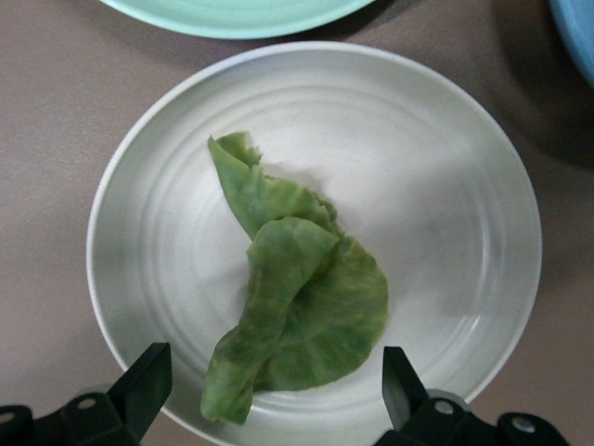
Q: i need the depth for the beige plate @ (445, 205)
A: 16.3 centimetres
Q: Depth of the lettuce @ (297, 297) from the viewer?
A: 16.4 centimetres
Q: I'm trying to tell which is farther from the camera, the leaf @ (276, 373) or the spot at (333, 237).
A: The leaf @ (276, 373)
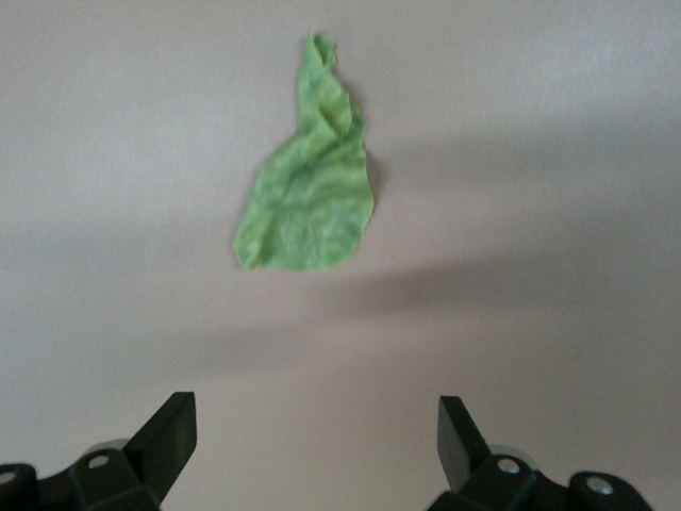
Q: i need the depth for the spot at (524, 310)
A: 28.8 centimetres
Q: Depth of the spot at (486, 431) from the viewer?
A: 31.4 centimetres
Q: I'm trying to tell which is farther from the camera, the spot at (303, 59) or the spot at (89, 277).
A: The spot at (89, 277)
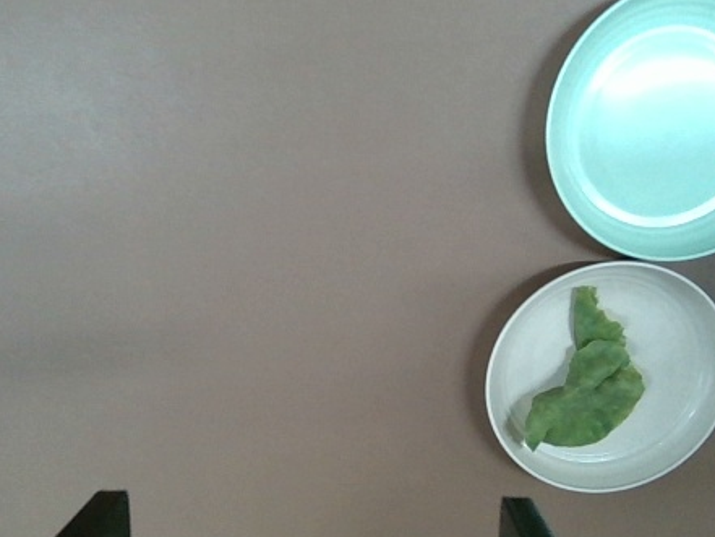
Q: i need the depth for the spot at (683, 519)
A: 55.5 centimetres
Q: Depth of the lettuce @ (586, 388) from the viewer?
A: 49.1 centimetres
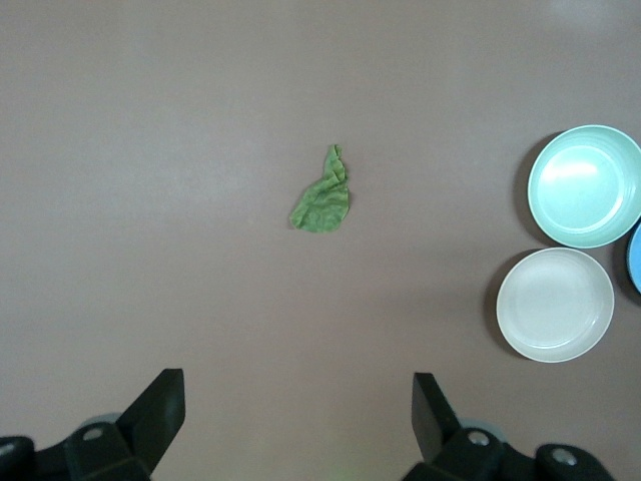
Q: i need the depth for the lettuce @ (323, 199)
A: 64.3 centimetres
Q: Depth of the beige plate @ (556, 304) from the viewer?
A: 66.4 centimetres
